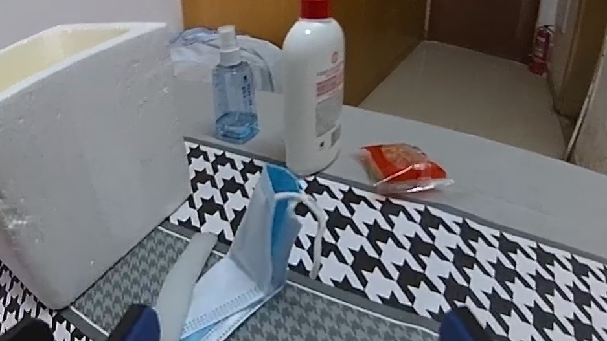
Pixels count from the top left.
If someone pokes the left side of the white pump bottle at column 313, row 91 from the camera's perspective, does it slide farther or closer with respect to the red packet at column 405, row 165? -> Closer
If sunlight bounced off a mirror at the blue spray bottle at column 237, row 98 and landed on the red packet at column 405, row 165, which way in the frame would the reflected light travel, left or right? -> Right
